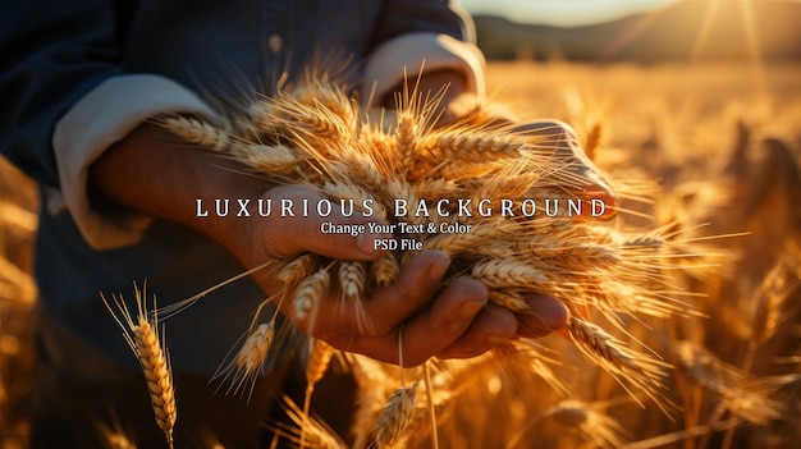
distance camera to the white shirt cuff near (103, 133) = 50.7 cm
